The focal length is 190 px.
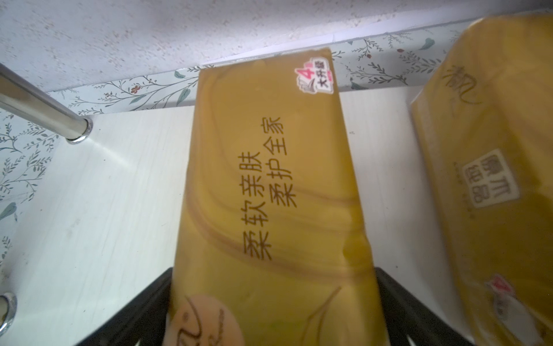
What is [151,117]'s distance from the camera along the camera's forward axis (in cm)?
20.9

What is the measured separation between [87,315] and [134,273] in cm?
4.1

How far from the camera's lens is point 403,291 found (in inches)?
2.96

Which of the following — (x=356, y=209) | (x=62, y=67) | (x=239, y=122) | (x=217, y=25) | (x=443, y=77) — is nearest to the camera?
(x=356, y=209)

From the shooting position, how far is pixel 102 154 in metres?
0.200

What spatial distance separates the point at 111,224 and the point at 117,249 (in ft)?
0.075

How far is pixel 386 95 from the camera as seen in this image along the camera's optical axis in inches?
7.06

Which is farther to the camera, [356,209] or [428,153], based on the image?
[428,153]

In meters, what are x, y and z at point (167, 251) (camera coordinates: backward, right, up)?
(-0.154, -0.084, -0.060)

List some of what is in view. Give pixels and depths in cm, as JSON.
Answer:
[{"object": "shiny gold tissue pack", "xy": [269, 179], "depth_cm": 8.4}]

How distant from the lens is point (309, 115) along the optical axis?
0.314 ft

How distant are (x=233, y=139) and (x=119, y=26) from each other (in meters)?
0.359

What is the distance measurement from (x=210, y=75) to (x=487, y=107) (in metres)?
0.149

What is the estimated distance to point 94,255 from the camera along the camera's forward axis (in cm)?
16.1

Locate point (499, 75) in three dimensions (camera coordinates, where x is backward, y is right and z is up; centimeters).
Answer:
(-9.4, 11.0, 4.3)

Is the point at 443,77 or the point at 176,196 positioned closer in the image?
the point at 443,77

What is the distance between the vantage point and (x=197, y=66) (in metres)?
0.329

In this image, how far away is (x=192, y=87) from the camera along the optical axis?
310 mm
